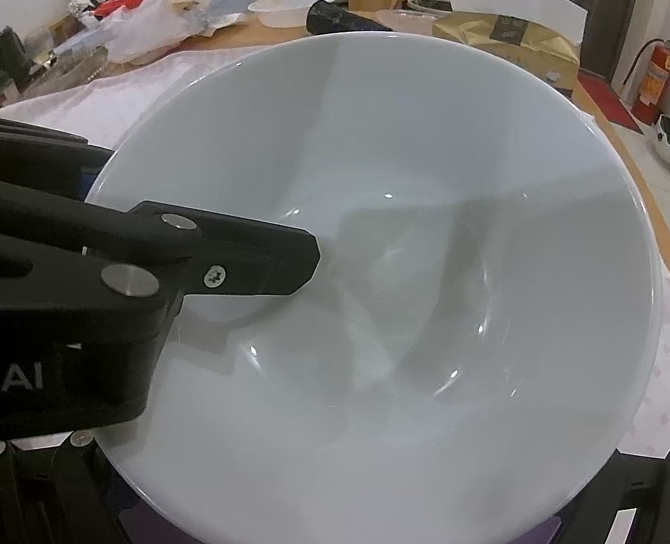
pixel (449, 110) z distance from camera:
4 inches
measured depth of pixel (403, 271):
4 inches
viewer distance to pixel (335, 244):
4 inches
